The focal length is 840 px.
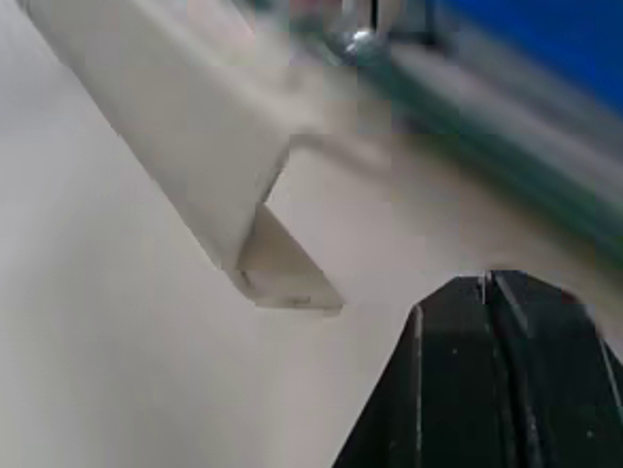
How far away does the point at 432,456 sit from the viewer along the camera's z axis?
0.205 ft

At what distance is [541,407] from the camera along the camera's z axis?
0.212 feet

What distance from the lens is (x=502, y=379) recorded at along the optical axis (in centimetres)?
7.0

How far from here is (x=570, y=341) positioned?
0.237 ft

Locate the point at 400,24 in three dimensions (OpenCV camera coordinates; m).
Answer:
(0.033, -0.076, 0.304)

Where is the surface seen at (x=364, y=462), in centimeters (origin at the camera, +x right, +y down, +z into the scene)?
(0.4, 1.8, 6.6)

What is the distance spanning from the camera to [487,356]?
7.2 centimetres

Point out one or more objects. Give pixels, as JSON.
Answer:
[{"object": "blue clip", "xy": [619, 54]}]

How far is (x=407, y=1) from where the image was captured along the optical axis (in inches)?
11.87

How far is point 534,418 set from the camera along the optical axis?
0.210 feet

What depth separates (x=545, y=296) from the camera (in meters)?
0.080
